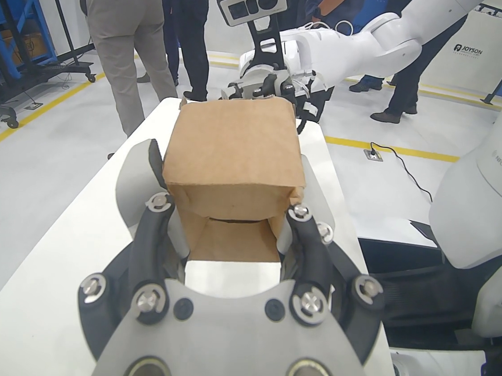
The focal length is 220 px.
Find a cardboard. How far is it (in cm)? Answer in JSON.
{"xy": [233, 172], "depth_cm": 9.7}
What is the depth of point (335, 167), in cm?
153.6
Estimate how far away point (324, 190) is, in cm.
53.6
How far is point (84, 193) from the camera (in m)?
0.45
